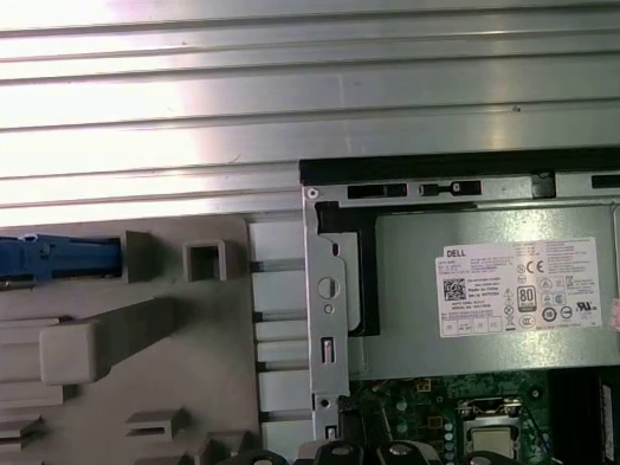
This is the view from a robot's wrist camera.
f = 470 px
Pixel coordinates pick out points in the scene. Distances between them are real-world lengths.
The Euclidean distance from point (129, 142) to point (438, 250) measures 11 in.
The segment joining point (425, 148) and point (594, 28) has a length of 7 in.
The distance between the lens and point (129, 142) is 15 in.
